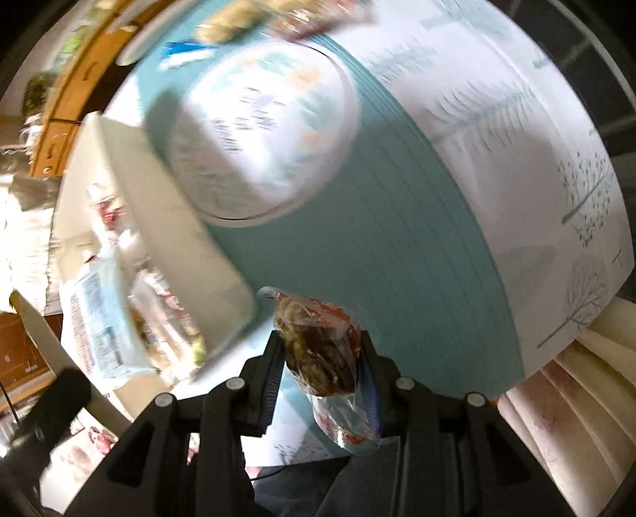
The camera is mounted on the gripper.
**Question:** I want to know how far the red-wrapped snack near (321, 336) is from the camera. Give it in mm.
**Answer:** 106

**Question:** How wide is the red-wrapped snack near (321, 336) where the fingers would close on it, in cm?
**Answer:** 3.6

